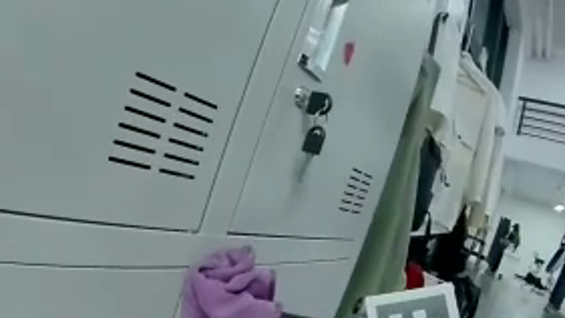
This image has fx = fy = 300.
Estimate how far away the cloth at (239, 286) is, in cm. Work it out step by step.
True span: about 8.2 cm
Edge pixels: (180, 299), (275, 279)
Span in pixels = sqrt((275 - 180)^2 + (299 - 279)^2) = 97 px
Distance = focal length * true span / span in pixels = 300 * 8.2 / 97 = 25.4 cm
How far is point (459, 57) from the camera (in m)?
1.156
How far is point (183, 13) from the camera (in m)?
0.185
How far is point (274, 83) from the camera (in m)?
0.259
